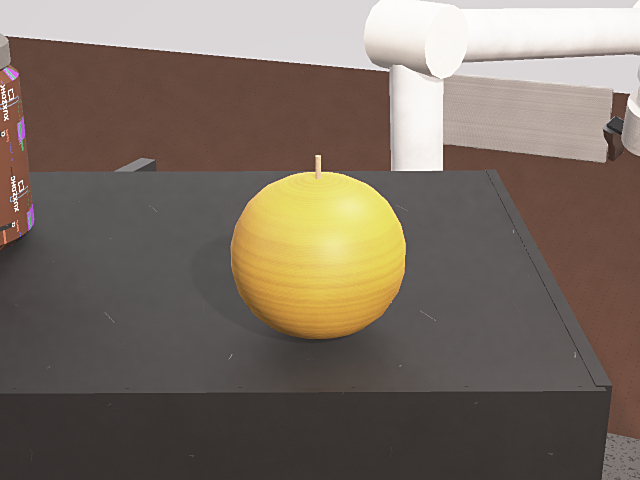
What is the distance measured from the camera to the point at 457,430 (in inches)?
17.25

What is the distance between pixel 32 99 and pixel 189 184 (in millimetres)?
4474

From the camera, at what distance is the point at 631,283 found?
2949mm

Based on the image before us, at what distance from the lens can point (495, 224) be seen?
0.61 metres

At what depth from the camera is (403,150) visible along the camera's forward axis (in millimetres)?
968

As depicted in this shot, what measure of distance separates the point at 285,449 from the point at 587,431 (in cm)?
12.6

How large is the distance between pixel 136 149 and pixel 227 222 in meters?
3.63

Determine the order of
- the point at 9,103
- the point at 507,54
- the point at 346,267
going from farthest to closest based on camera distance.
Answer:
the point at 507,54
the point at 9,103
the point at 346,267

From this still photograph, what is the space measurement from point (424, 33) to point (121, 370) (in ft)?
1.76

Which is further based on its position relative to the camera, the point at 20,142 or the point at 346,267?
the point at 20,142

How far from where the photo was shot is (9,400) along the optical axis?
0.43 meters

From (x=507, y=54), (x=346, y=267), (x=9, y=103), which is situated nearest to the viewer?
(x=346, y=267)

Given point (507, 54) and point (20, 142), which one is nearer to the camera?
point (20, 142)

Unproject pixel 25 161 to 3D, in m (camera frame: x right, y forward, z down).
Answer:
(-0.162, 0.579, -0.043)

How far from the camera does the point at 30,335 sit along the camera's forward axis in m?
0.48

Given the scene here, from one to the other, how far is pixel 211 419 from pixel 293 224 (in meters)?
0.09

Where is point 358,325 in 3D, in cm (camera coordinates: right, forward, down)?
(1.7, 45.5, 3.7)

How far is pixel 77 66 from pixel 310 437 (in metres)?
5.42

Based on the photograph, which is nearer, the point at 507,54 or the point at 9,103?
the point at 9,103

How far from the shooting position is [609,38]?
1.08 metres

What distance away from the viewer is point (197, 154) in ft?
13.46

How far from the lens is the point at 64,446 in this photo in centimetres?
43.9

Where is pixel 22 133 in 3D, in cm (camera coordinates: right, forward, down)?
(-16.2, 57.3, -5.8)
